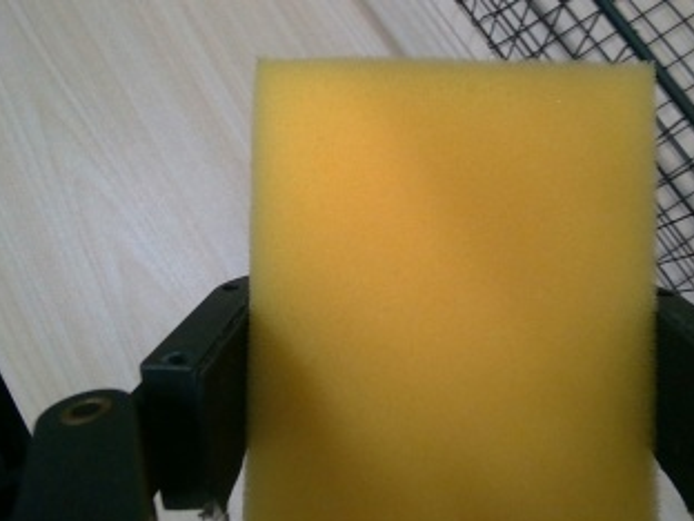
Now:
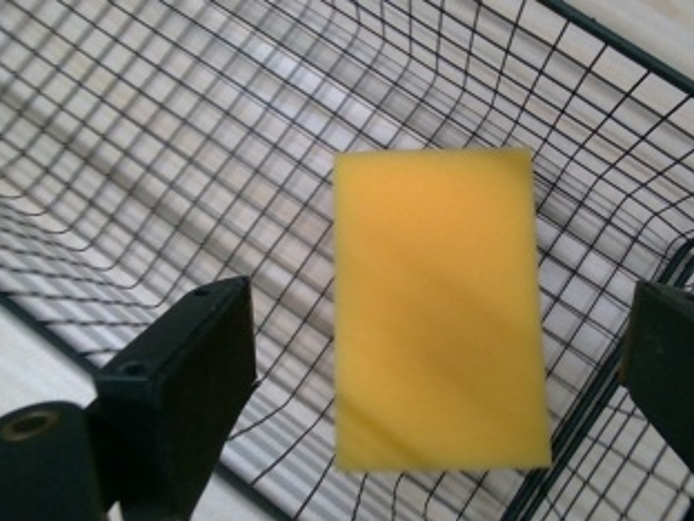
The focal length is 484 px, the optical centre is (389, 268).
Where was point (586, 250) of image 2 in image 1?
out of view
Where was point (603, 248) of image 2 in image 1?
out of view
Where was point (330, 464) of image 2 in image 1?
out of view
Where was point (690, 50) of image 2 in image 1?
out of view
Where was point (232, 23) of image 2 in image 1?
out of view
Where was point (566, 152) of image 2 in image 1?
out of view
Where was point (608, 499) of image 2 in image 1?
out of view
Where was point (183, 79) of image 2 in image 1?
out of view
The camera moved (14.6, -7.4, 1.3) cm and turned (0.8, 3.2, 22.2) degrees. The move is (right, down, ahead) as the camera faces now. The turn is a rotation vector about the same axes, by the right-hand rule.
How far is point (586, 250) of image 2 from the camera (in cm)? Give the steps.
Match in image 1: out of view, so can't triangulate
Estimated depth ≈ 19.6 cm
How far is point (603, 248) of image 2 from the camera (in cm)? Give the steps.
Match in image 1: out of view, so can't triangulate
Estimated depth ≈ 19.6 cm
